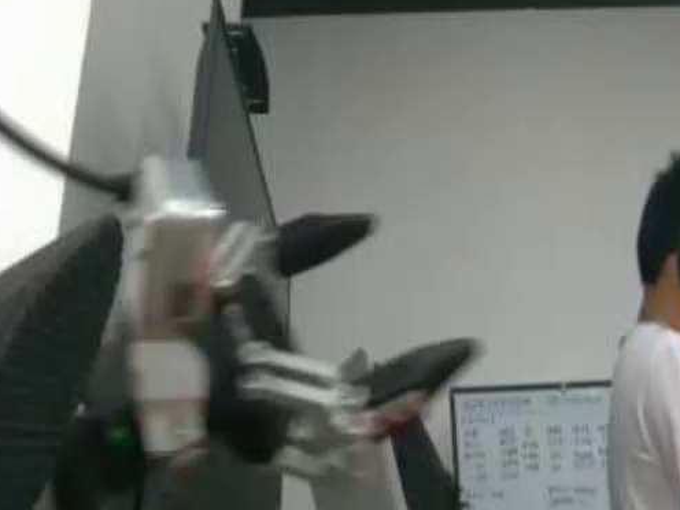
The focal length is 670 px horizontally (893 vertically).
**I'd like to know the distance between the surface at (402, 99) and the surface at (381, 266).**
0.65 metres.

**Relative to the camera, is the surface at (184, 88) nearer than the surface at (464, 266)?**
Yes.

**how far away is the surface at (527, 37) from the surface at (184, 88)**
2.26 metres.

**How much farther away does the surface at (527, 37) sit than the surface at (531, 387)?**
0.44 metres.

